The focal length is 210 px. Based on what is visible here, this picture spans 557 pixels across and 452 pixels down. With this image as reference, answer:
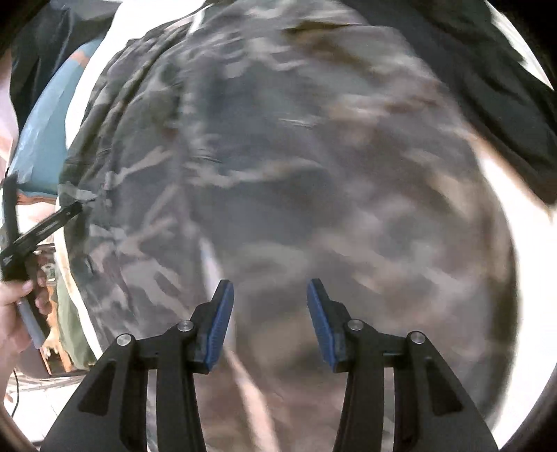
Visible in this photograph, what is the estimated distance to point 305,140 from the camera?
163 mm

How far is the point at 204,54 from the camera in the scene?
0.698ft

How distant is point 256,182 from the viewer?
174 mm

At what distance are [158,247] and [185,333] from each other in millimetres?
152

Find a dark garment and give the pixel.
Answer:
[487, 80]

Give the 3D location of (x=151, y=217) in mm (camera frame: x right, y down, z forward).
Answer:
(-127, -14, 205)

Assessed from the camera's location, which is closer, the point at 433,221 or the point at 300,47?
the point at 433,221

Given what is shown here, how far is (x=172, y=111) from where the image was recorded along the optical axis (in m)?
0.212

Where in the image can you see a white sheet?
(501, 195)

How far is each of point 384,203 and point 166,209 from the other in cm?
19.6

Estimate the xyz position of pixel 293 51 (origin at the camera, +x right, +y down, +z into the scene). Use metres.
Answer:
(0.026, -0.196, 0.171)

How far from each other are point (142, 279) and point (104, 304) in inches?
4.35

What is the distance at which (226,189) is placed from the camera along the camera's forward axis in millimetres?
183

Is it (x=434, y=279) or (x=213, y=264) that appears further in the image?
(x=213, y=264)

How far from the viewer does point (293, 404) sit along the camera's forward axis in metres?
0.141

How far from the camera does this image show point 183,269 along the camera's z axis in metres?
0.184

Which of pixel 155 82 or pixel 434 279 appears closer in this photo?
pixel 434 279

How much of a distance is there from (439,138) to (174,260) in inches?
10.16

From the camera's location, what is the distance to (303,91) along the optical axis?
166mm
